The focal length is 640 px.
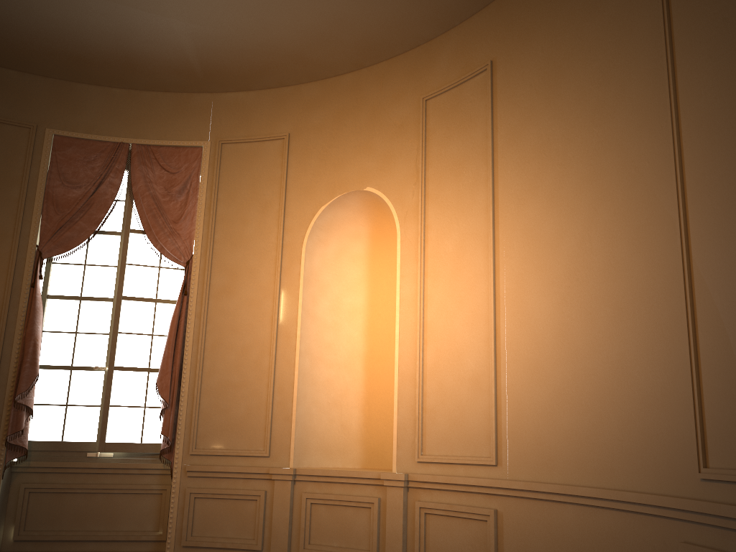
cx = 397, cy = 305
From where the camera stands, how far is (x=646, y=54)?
321 cm

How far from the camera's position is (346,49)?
17.3 ft

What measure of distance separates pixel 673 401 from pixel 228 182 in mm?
4284

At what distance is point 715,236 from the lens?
2.61 m

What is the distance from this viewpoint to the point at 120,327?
219 inches

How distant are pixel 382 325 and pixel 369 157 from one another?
4.61 feet

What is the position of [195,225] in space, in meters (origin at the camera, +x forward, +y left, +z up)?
(5.71, 1.81, 0.72)

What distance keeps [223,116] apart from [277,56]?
864mm

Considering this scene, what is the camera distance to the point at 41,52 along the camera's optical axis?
17.7ft

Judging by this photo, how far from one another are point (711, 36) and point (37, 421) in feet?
18.3

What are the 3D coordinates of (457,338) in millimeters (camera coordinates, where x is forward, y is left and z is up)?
(4405, -415, -226)

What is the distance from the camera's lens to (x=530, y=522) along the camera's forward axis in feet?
12.1

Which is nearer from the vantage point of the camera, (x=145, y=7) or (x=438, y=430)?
(x=438, y=430)

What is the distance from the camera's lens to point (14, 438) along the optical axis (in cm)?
506

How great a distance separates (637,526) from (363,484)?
87.6 inches

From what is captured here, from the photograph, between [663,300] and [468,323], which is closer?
[663,300]

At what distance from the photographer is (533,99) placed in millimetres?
4152

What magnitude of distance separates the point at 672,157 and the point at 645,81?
53 centimetres

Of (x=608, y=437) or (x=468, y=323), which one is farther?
(x=468, y=323)

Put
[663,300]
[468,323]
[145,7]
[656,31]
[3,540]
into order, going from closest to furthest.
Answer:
[663,300] → [656,31] → [468,323] → [145,7] → [3,540]

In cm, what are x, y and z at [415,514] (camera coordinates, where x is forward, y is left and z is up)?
(440, -12, -145)

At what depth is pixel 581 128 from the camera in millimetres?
3708

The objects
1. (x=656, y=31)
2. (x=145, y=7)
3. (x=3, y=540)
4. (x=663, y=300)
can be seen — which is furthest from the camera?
(x=3, y=540)
